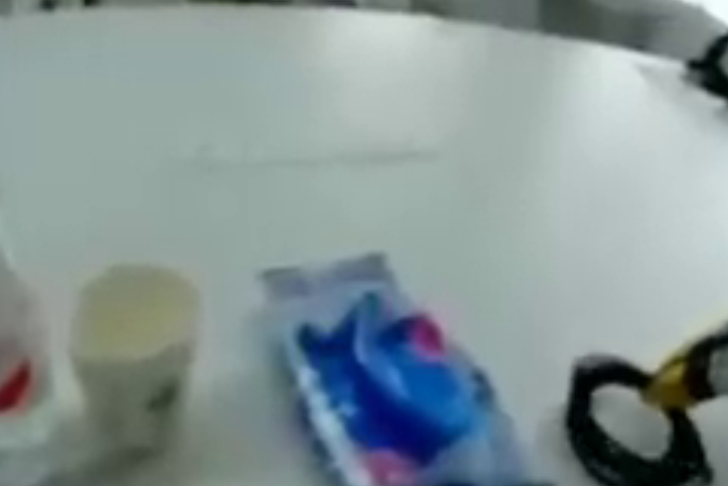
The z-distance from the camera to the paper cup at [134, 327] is 12 inches.
